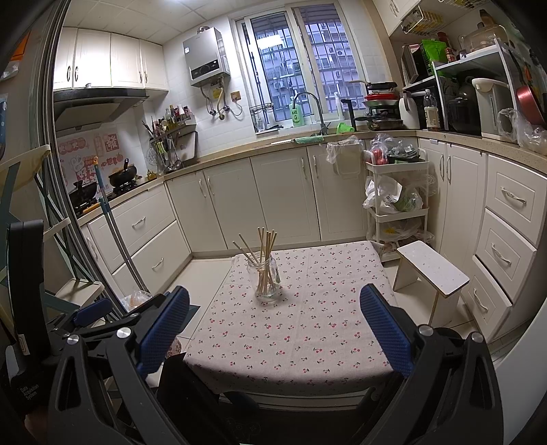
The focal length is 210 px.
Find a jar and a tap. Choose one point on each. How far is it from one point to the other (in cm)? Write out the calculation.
Jar: pixel (263, 274), depth ~ 56.2 cm
Tap: pixel (323, 127), depth ~ 148.5 cm
Offset in the image plane ~ 100.8 cm
Depth offset = 148.5 - 56.2 = 92.3 cm
Straight-line distance = sqrt(offset in the image plane**2 + depth offset**2) = sqrt(100.8**2 + 92.3**2) = 136.7 cm
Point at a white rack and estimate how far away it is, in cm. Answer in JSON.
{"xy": [376, 170], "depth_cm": 97.0}
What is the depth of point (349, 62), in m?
1.40
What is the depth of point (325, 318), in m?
0.47
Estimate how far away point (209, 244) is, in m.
1.72
